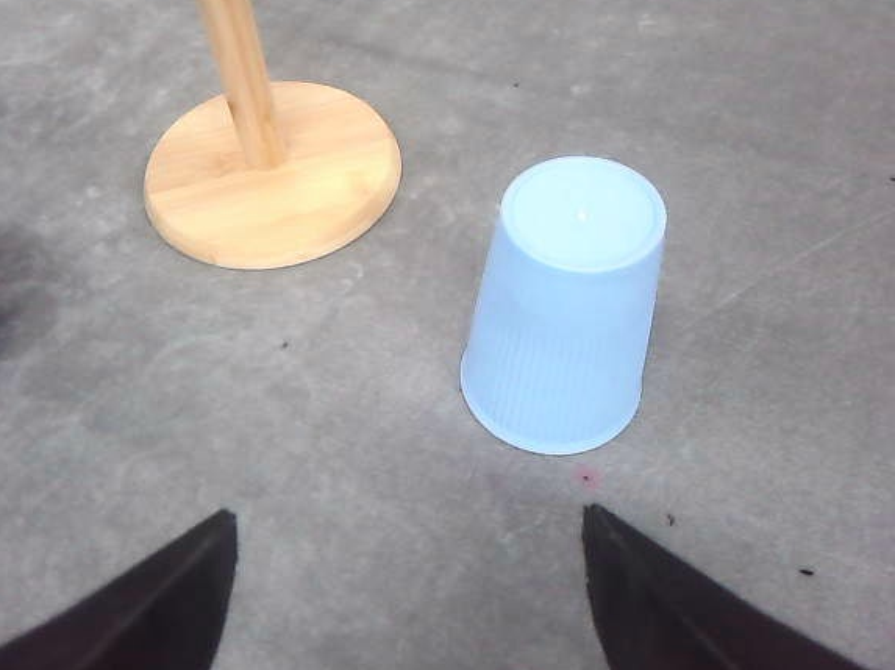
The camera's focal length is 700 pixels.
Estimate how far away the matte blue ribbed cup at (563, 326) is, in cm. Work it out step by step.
Actual size ~ 12.4 cm
Endpoints: (534, 450), (604, 160)
Size in pixels = sqrt((604 - 534)**2 + (450 - 160)**2) = 298 px
Distance from the camera = focal length * actual size / size in pixels = 700 * 12.4 / 298 = 29.1 cm
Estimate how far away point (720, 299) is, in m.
0.355
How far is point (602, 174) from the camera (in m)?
0.255
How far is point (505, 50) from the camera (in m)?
0.481
